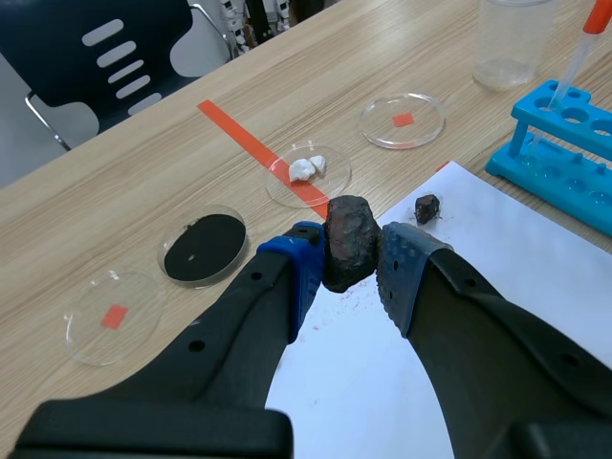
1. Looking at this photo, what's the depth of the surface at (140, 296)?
13.3 inches
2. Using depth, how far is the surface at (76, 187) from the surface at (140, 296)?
8.1 inches
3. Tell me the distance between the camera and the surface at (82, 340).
12.7 inches
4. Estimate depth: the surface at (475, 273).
4.1 inches
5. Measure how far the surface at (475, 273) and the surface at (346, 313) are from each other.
7.8 inches
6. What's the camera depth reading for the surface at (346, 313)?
11.6 inches
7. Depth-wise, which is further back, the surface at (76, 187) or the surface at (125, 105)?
the surface at (125, 105)
